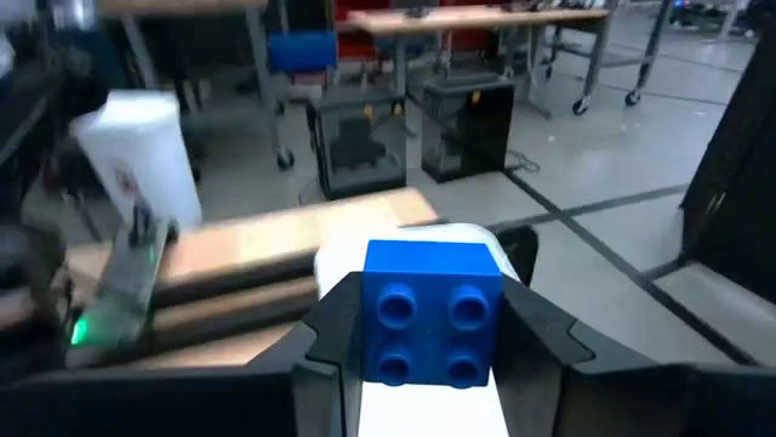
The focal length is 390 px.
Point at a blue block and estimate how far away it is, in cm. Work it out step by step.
Pixel: (432, 284)
Endpoints: (429, 384), (434, 242)
Apparent size = √((434 − 429)² + (384 − 242)²) = 142 px
Real size ≈ 3.8 cm
Distance from the camera = focal length × real size ÷ apparent size = 390 × 3.8 ÷ 142 = 10.4 cm
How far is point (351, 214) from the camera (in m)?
0.491
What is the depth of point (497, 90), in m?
2.153
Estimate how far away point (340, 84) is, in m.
3.674
